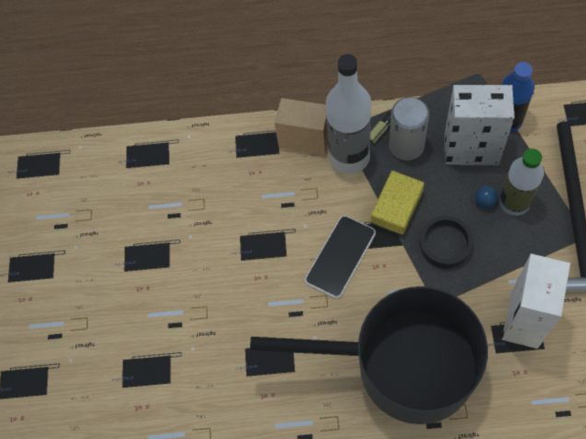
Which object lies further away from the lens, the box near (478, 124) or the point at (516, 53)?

point at (516, 53)

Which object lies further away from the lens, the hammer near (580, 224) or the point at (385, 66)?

point at (385, 66)

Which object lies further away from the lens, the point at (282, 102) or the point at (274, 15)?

point at (274, 15)

